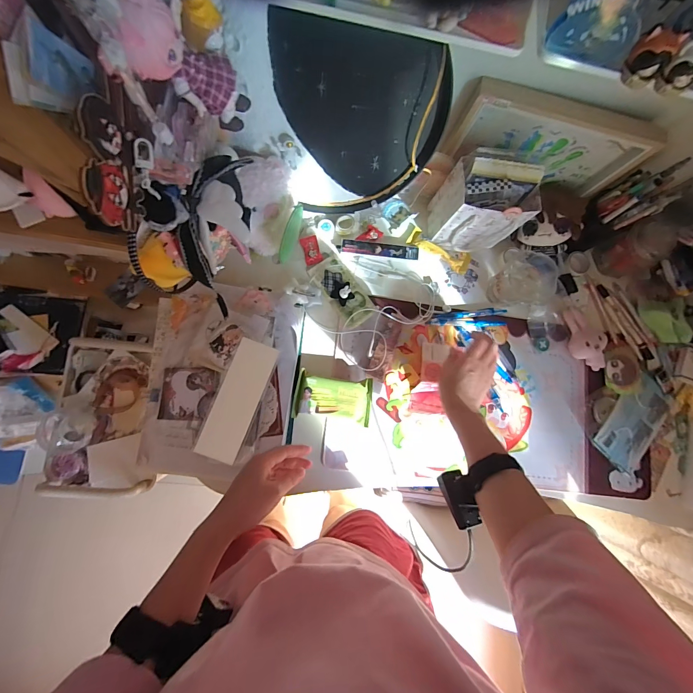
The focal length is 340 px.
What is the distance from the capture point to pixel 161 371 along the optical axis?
524 mm

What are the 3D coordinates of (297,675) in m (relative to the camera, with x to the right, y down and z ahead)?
(-0.035, 0.239, 0.256)

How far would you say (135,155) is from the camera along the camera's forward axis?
0.824 ft

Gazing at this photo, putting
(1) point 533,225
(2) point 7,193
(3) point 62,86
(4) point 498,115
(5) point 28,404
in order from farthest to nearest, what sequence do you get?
(5) point 28,404 > (1) point 533,225 > (4) point 498,115 > (2) point 7,193 > (3) point 62,86

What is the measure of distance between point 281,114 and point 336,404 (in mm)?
423

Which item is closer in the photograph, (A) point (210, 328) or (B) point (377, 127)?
(B) point (377, 127)

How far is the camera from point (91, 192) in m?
0.22

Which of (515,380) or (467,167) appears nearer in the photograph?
(467,167)

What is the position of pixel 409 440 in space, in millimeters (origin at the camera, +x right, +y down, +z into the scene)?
(108, 158, 578)

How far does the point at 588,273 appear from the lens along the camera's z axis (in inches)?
25.55

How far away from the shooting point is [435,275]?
2.053 feet

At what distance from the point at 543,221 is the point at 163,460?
0.73 meters

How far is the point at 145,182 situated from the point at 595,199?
68.2 centimetres

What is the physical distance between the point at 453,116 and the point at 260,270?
14.93 inches

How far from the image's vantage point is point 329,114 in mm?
446

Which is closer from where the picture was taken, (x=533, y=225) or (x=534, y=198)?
(x=534, y=198)

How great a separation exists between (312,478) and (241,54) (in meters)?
0.58

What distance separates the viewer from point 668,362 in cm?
64.8

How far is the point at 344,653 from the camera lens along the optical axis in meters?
0.27

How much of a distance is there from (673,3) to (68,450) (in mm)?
1004

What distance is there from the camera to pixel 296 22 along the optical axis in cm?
35.8

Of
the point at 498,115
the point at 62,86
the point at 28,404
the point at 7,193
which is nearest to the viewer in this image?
the point at 62,86

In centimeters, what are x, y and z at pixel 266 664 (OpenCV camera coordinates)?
(-6.0, 23.8, 26.3)
